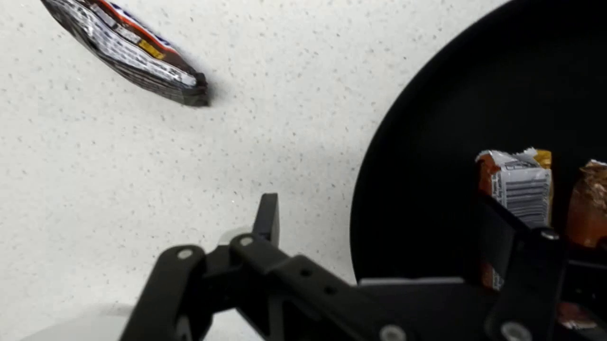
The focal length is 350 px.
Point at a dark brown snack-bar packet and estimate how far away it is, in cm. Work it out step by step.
Position in the image: (138, 53)
Endpoints: (112, 67), (144, 25)
Apparent size = √((144 - 112)² + (67 - 25)²) = 53 px
True size ≈ 3.7 cm
Distance = focal length × true size / apparent size = 350 × 3.7 / 53 = 24.4 cm
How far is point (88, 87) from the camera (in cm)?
27.0
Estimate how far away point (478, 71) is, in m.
0.23
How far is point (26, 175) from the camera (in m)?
0.30
